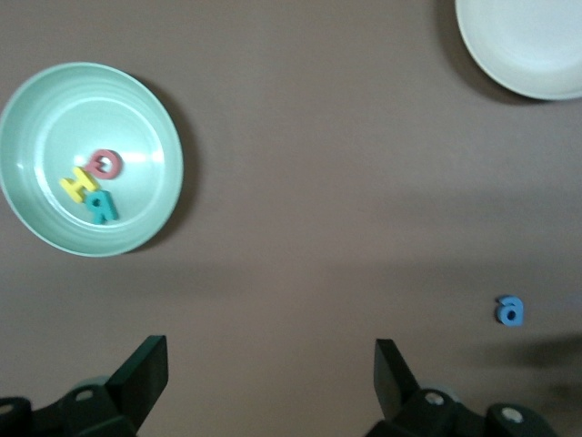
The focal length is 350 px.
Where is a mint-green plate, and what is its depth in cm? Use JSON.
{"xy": [75, 109], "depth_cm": 37.4}
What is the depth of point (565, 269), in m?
0.384
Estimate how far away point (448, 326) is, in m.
0.398
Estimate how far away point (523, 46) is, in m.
0.345
